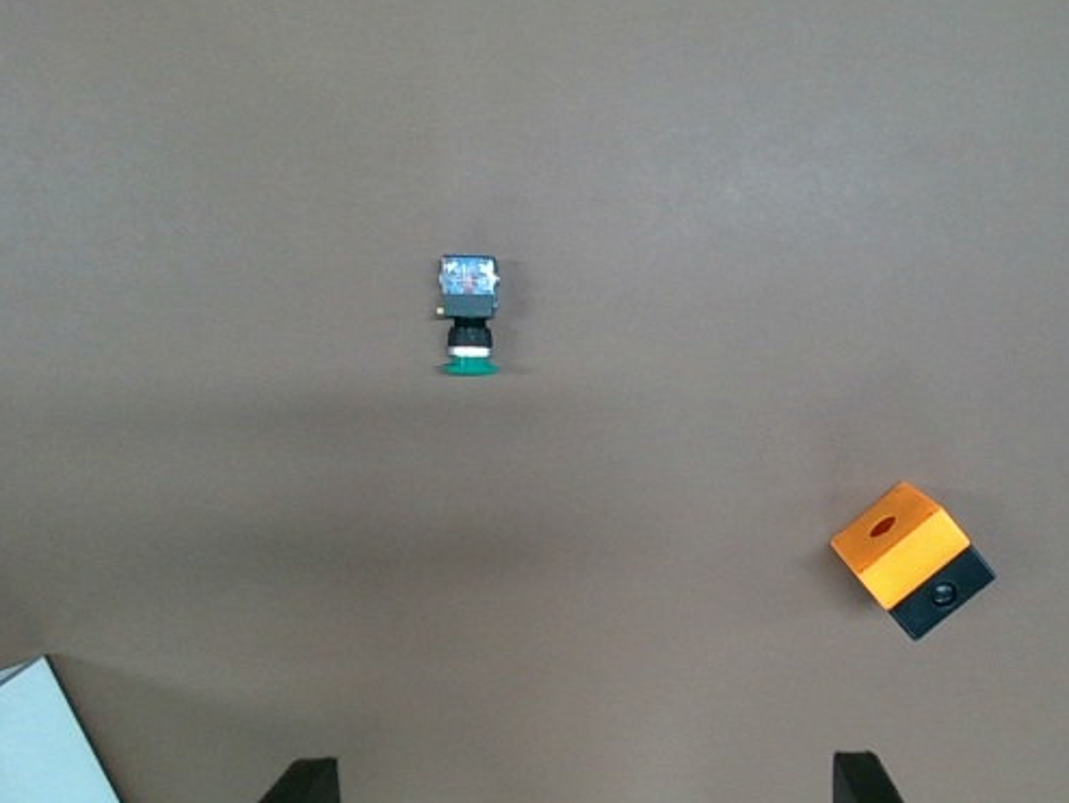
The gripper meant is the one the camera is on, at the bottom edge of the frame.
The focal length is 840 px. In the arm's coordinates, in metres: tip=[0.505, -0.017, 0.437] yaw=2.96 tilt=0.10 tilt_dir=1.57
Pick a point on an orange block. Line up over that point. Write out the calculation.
Orange block: pixel (909, 555)
Where the gripper would land: (610, 417)
Offset right in the picture: about 0.195 m
Offset up in the picture: about -0.084 m
Picture right, in the arm's axes = (cos(yaw), sin(yaw)) = (cos(2.96), sin(2.96)) = (-0.984, 0.181)
Picture up, in the arm's axes = (-sin(yaw), cos(yaw)) = (-0.181, -0.984)
Move = offset right * picture right + offset up * picture up = 0.195 * (-0.984, 0.181) + (-0.084) * (-0.181, -0.984) = (-0.177, 0.118) m
Target = tip + move = (0.505, -0.017) + (-0.177, 0.118) = (0.328, 0.101) m
Length of the move = sqrt((-0.177)^2 + 0.118^2) = 0.213 m
Lined up to begin with (within 0.02 m)? 0.213 >= 0.02, so no
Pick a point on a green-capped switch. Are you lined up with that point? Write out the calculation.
Green-capped switch: pixel (466, 317)
Where the gripper would land: (610, 417)
Offset right in the picture: about -0.093 m
Offset up in the picture: about 0.073 m
Picture right, in the arm's axes = (cos(yaw), sin(yaw)) = (cos(2.96), sin(2.96)) = (-0.984, 0.181)
Picture up, in the arm's axes = (-sin(yaw), cos(yaw)) = (-0.181, -0.984)
Move = offset right * picture right + offset up * picture up = -0.093 * (-0.984, 0.181) + 0.073 * (-0.181, -0.984) = (0.078, -0.089) m
Target = tip + move = (0.505, -0.017) + (0.078, -0.089) = (0.583, -0.106) m
Length of the move = sqrt(0.078^2 + (-0.089)^2) = 0.118 m
Lined up (within 0.02 m)? 0.118 >= 0.02, so no
